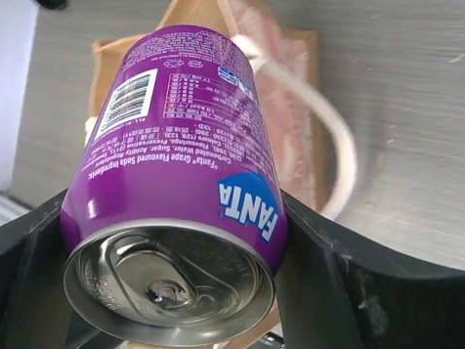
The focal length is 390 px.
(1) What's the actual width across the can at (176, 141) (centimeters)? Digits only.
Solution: 5.8
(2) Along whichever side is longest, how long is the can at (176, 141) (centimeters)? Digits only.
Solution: 11.1
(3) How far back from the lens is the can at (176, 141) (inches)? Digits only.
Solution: 3.8
